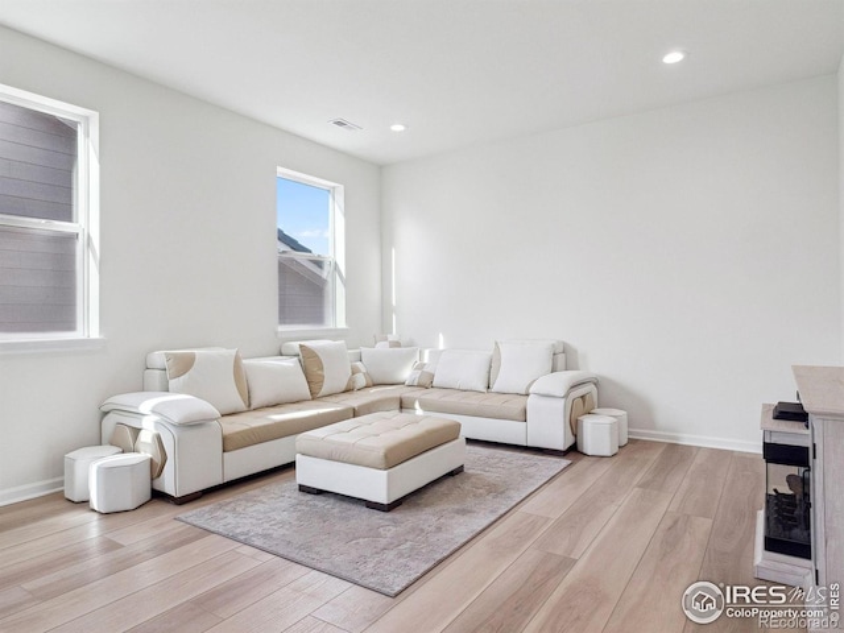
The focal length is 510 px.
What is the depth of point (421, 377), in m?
5.312
